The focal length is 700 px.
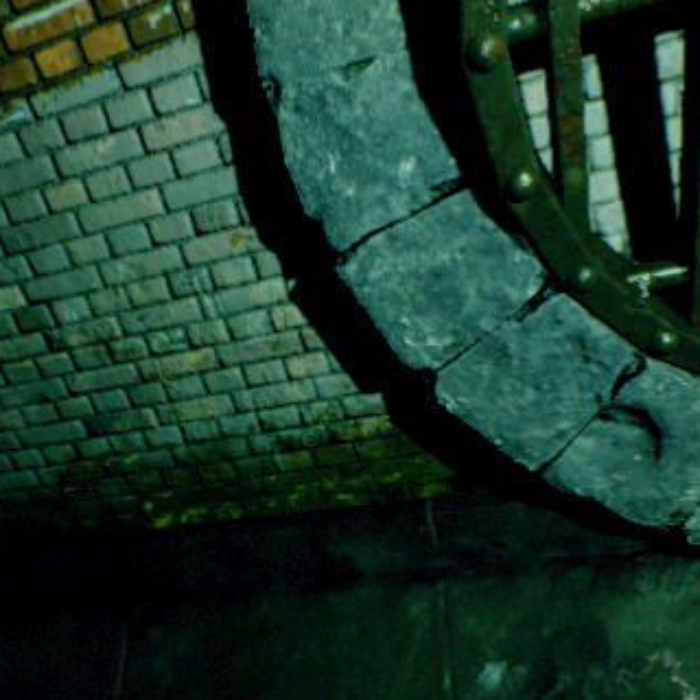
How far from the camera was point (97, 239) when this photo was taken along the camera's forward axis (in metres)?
2.31

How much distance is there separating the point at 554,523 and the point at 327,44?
1.66 m

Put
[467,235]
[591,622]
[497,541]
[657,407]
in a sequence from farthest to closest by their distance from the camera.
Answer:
[497,541], [591,622], [657,407], [467,235]

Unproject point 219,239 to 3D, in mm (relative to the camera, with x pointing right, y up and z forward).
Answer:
(-428, 345, 2268)

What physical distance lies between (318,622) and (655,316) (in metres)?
1.51

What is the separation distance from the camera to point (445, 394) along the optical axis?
6.79ft

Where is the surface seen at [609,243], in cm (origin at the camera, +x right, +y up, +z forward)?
(74, 29, 215)

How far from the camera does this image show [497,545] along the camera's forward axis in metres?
2.48

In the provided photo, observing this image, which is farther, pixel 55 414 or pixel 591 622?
pixel 55 414

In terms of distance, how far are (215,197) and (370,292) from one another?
622 mm

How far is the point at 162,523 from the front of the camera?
277cm

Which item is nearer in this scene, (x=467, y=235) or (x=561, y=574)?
(x=467, y=235)

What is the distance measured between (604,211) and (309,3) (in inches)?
39.4

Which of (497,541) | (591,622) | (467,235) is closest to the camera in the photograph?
(467,235)

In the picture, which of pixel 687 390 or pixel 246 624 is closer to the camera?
pixel 687 390

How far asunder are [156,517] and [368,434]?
3.20 ft

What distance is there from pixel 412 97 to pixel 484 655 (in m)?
1.72

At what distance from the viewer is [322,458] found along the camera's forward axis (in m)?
2.55

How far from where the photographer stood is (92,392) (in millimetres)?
2554

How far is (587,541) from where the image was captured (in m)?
2.43

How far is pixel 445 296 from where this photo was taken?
196 cm

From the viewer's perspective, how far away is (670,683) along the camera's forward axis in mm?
2108

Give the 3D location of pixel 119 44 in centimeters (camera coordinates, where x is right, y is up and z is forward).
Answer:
(-68, 87, 206)
